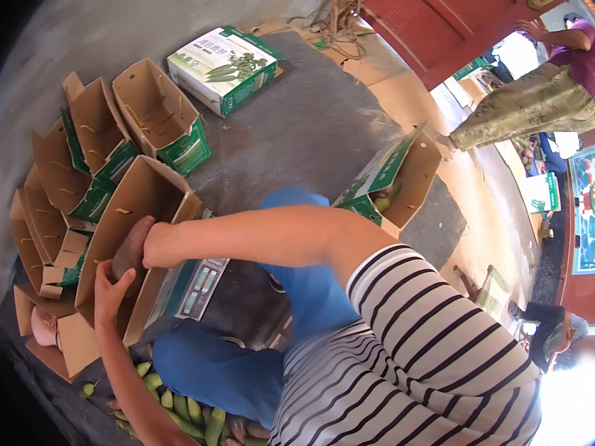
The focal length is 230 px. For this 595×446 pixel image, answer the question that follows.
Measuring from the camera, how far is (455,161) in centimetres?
103.4

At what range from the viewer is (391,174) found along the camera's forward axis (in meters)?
0.51

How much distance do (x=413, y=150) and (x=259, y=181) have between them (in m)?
0.60

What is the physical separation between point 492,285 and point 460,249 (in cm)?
29.7

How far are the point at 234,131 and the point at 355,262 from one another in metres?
0.72

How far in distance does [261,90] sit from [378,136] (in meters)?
0.53

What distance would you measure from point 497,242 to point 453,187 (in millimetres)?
594

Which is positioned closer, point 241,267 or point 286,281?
point 286,281

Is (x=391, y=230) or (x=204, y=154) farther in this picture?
(x=204, y=154)

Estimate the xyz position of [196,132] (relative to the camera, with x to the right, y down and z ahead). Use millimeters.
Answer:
(-279, -241, 542)

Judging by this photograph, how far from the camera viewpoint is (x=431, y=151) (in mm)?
674

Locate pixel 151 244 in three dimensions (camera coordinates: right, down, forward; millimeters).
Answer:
(-227, 35, 301)

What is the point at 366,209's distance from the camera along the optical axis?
1.974ft

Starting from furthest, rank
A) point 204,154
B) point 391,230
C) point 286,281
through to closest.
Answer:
1. point 204,154
2. point 391,230
3. point 286,281

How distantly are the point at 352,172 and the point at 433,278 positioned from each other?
2.401 feet

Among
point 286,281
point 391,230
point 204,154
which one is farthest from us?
point 204,154

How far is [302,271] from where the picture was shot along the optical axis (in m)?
0.34

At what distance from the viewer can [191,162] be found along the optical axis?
25.77 inches

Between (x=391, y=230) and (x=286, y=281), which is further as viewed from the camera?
(x=391, y=230)

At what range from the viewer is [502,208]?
1.14m

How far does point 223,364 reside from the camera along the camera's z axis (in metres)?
0.29

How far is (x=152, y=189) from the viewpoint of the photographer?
1.478 ft

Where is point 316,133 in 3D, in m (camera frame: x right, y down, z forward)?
(0.069, -0.340, 0.823)
